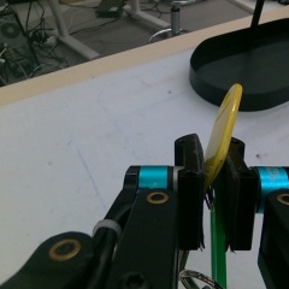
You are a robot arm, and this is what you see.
Q1. The spot at pixel (219, 61) vs the spot at pixel (195, 236): is the first one nearer the camera?
A1. no

Q2. The spot at pixel (112, 215) vs the spot at pixel (179, 27): is the first one nearer the camera?
A2. yes

Q3. The spot at pixel (127, 96) vs the spot at pixel (86, 211): is the first one nearer the camera?
A3. no

